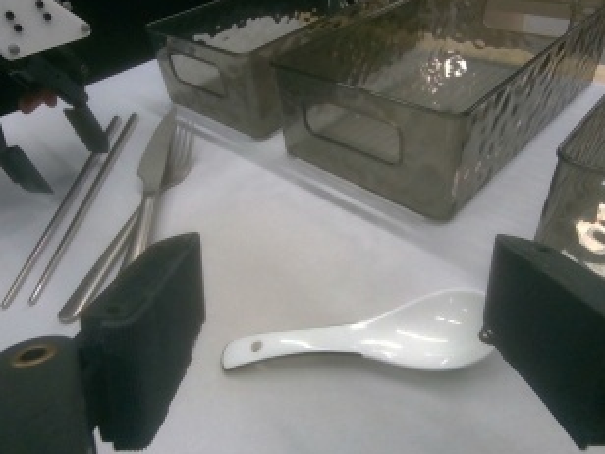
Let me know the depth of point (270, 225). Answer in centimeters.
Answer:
approximately 29.2 centimeters
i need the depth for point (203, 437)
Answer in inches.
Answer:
approximately 7.5 inches
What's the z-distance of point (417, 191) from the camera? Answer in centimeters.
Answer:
approximately 27.1 centimeters
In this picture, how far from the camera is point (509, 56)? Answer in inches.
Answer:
approximately 17.1 inches
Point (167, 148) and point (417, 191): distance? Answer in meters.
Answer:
approximately 0.202 meters
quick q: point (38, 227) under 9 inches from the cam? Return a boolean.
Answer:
false
